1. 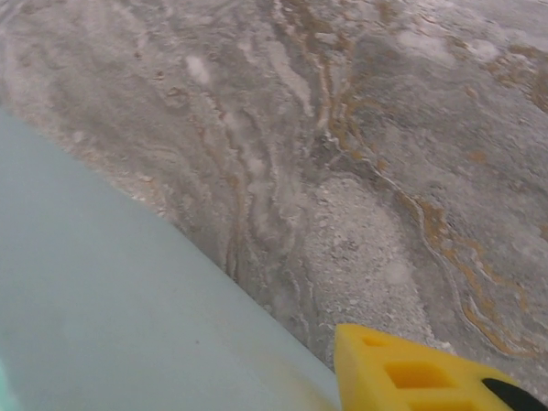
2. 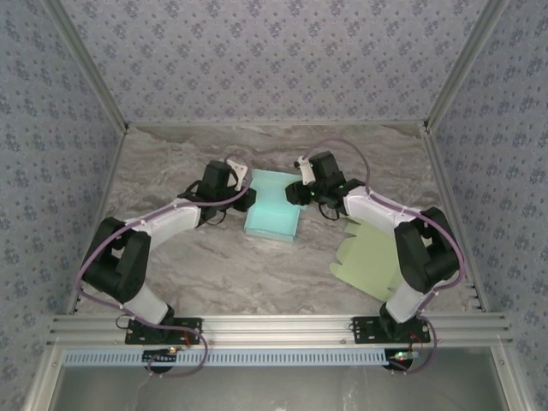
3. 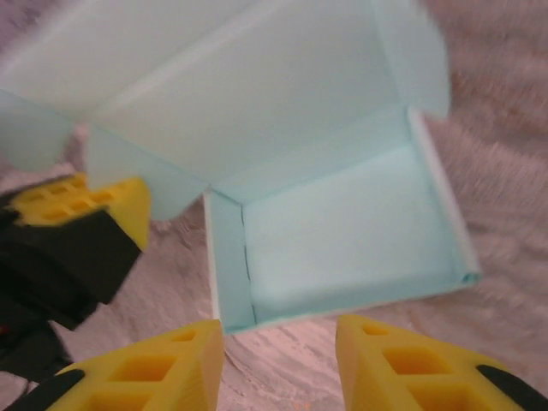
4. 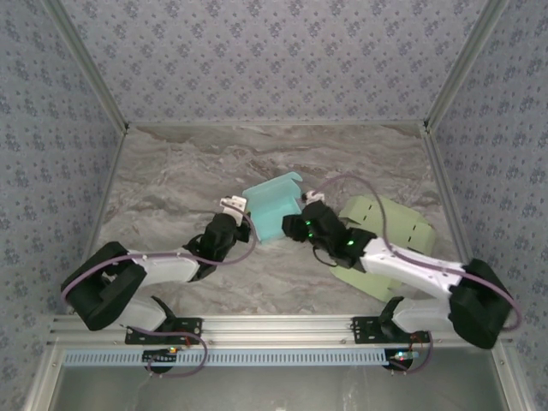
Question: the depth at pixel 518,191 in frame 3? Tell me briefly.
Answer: 19.6 centimeters, roughly.

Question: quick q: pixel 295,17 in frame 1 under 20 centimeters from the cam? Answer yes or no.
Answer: No.

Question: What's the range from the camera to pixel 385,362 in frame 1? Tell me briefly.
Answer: Looks like 7.0 centimeters.

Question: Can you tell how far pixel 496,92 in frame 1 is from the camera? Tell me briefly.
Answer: 19.3 centimeters or so.

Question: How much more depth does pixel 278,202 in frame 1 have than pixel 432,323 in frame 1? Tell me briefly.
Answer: Approximately 4.4 centimeters.

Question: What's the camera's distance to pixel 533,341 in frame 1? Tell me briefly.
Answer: Close to 15.8 centimeters.

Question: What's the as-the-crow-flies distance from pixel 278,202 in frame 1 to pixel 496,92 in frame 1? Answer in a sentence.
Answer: It's about 13.4 centimeters.

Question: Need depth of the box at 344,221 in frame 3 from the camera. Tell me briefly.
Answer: 23.4 centimeters, roughly.

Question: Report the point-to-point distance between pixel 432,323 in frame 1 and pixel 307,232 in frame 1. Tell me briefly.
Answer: 7.9 centimeters or so.

